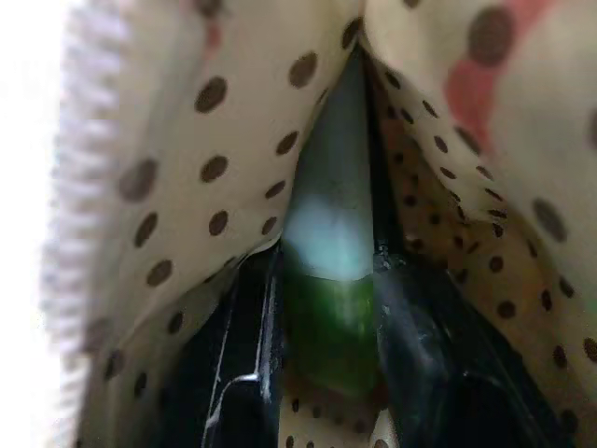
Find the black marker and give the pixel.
not in view
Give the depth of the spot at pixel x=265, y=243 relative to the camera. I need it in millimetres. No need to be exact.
75 mm
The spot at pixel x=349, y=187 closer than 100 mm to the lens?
yes
